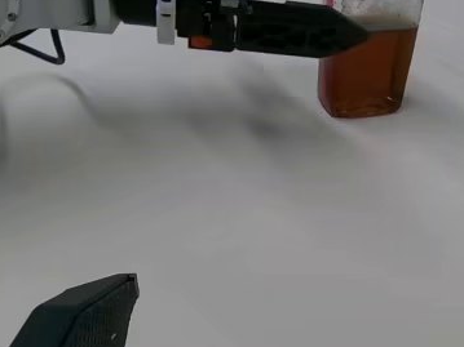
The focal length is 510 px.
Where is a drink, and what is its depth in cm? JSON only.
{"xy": [362, 80], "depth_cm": 33.0}
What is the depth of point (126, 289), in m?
0.095
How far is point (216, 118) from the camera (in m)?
0.340
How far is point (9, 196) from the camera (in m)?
0.282
